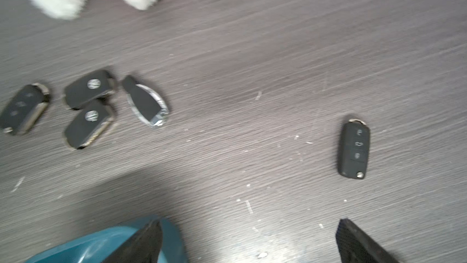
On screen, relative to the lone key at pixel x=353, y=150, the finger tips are lower.
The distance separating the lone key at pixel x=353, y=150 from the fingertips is 7.0 inches.
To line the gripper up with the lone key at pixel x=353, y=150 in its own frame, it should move 4.7 inches to the right and 1.6 inches down.
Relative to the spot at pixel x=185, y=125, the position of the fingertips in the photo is lower.
